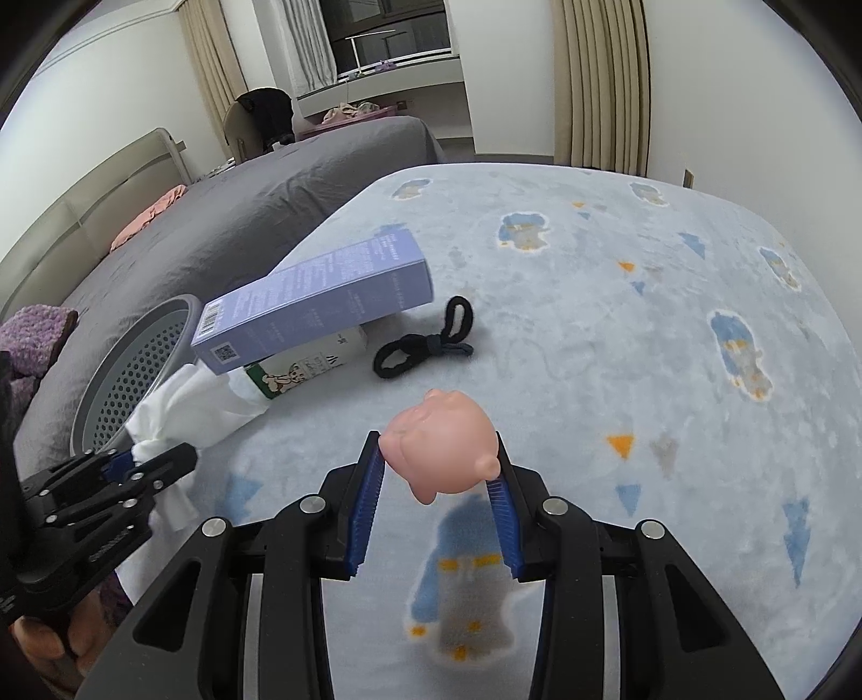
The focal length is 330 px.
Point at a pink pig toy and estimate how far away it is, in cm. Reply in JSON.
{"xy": [439, 447], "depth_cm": 9.3}
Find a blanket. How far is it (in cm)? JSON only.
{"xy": [673, 350], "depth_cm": 18.2}
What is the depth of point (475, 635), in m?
0.11
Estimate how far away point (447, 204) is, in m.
0.37
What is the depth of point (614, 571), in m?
0.06
